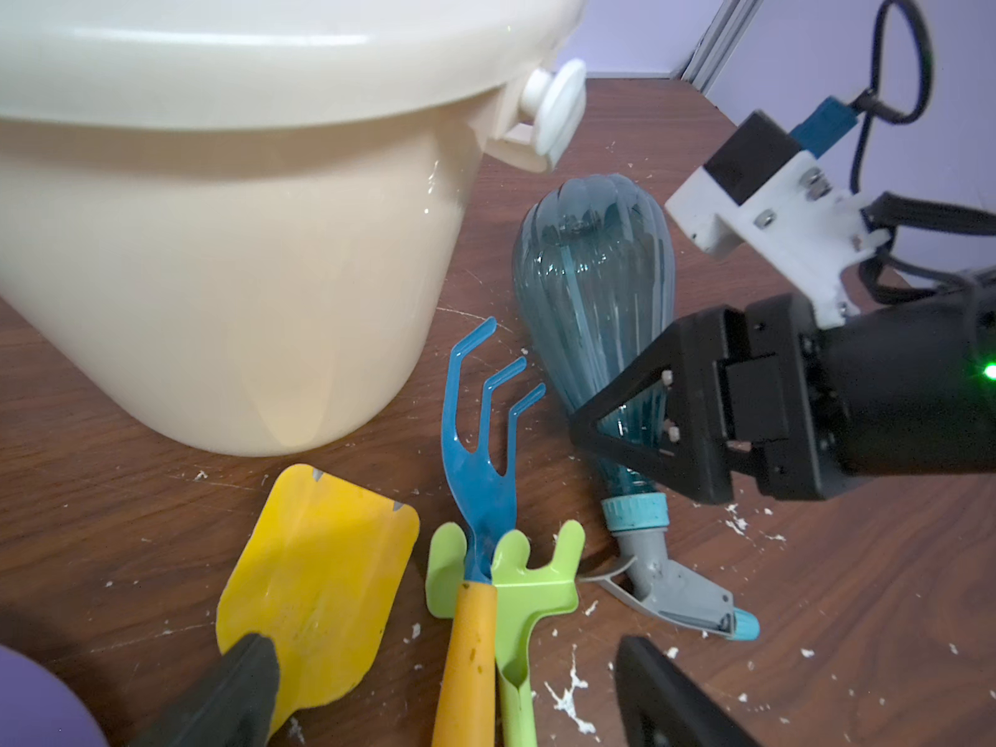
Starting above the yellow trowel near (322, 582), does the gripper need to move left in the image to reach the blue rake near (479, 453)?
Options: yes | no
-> no
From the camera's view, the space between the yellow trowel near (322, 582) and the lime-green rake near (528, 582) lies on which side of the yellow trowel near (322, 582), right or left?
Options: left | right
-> right
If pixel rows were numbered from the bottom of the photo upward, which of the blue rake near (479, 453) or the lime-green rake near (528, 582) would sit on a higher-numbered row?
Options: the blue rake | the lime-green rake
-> the blue rake
